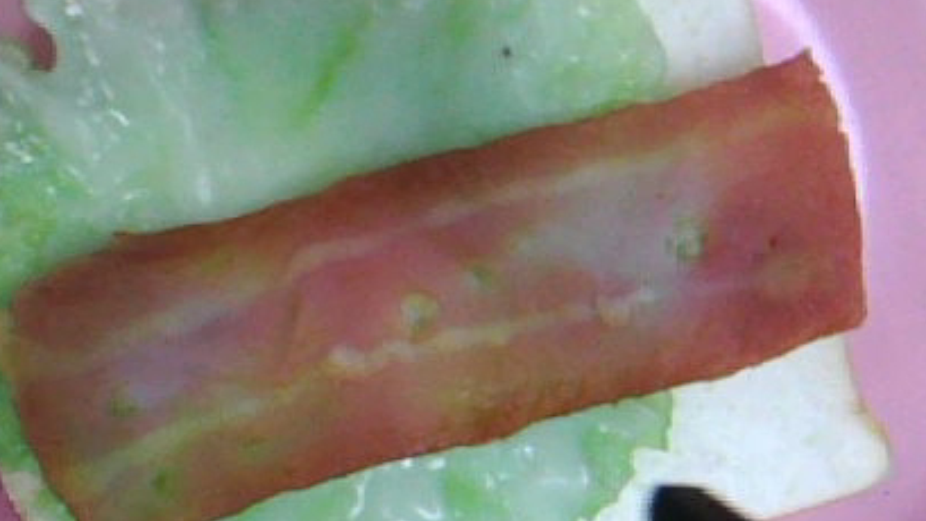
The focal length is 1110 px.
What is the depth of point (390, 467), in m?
0.172
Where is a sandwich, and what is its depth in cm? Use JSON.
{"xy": [261, 451], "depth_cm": 16.1}
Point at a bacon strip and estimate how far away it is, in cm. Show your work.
Pixel: (474, 293)
Edges: (21, 419), (851, 185)
Span in the image = √((851 − 21)² + (419 − 185)²) = 862 px
Real span ≈ 12.6 cm
Depth = focal length × real span / span in the image = 1110 × 12.6 / 862 = 16.2 cm
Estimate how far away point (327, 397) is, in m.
0.160
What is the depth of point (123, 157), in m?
0.165
